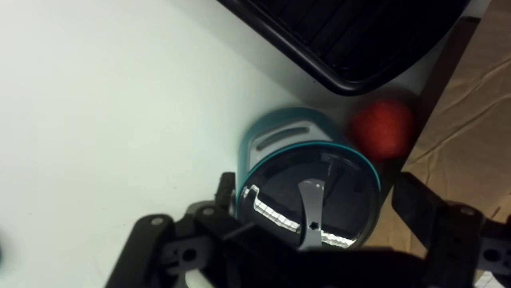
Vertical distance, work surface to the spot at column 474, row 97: 3.6 inches
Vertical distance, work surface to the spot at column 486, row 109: 3.8 inches
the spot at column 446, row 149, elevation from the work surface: 3.6 inches
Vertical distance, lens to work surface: 10.1 inches
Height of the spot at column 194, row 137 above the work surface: 0.0 inches
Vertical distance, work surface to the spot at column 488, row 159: 4.2 inches
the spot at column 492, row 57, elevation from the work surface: 3.6 inches
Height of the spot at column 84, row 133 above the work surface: 0.0 inches
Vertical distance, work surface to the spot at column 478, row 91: 3.6 inches
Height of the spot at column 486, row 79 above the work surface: 3.6 inches
